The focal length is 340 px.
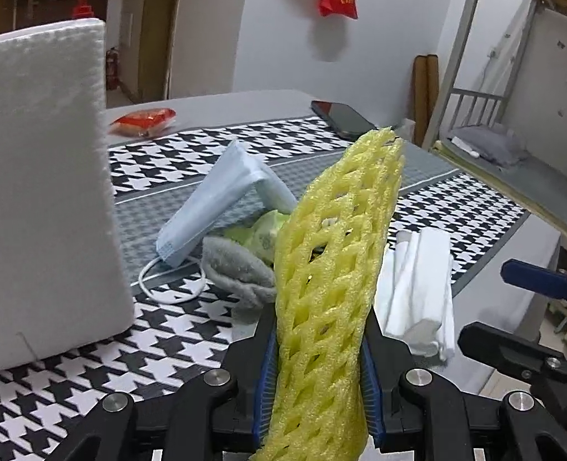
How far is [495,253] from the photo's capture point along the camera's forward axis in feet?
0.990

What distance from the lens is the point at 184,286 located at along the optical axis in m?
0.220

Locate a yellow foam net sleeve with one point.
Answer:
(335, 276)

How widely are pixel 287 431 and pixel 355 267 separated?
53mm

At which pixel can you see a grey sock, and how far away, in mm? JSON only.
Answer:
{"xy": [240, 274], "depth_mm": 189}

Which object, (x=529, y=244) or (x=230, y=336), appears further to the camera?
(x=529, y=244)

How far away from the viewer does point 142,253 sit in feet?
0.784

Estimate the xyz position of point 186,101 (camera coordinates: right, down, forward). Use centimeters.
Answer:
(-16.6, -21.3, 53.1)

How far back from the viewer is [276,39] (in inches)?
53.47

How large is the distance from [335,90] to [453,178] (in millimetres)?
1471

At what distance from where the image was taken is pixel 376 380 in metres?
0.076

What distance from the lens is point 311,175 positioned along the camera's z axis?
0.376 metres

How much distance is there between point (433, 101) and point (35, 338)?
250.3cm

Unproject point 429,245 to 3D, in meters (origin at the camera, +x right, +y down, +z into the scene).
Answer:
(0.111, 0.012, 0.245)

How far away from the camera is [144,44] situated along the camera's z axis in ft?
7.508

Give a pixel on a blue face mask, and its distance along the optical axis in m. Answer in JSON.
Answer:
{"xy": [215, 204], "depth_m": 0.216}

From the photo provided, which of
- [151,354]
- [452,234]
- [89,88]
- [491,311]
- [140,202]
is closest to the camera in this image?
[89,88]

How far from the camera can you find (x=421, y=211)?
0.347m

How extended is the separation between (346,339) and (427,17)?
242.9 centimetres

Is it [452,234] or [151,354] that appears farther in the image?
[452,234]
